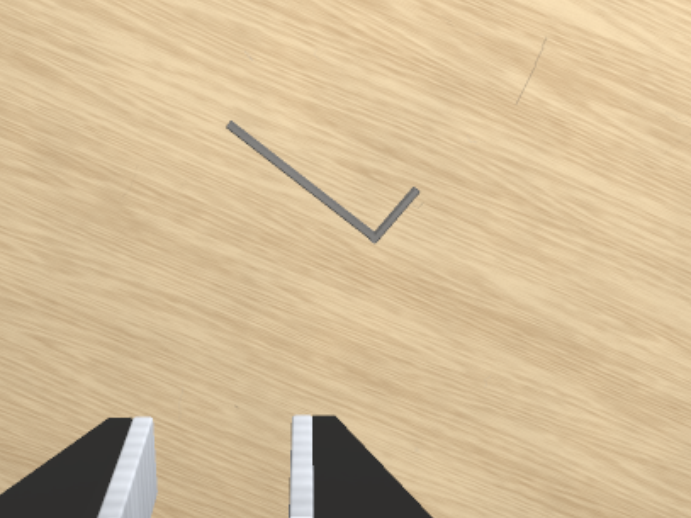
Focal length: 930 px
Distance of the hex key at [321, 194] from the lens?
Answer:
approximately 407 mm
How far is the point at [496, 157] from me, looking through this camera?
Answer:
approximately 406 mm
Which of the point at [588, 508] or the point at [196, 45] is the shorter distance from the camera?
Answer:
the point at [196, 45]
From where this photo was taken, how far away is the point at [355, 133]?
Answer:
approximately 402 mm
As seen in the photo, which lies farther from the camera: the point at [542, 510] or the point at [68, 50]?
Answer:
the point at [542, 510]
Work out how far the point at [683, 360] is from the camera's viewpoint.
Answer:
approximately 438 mm
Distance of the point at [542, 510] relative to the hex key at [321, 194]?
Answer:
approximately 192 mm
